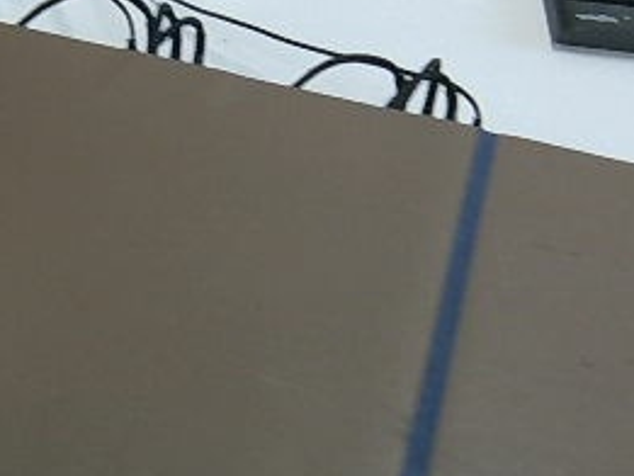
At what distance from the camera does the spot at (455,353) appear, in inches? roughly 18.8 in
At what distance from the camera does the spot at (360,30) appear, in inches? roughly 32.6 in
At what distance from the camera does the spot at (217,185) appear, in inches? roughly 20.9 in
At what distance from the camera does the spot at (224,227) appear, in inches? roughly 20.1 in
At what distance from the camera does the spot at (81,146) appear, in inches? roughly 21.2 in
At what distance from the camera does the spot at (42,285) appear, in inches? roughly 18.5 in
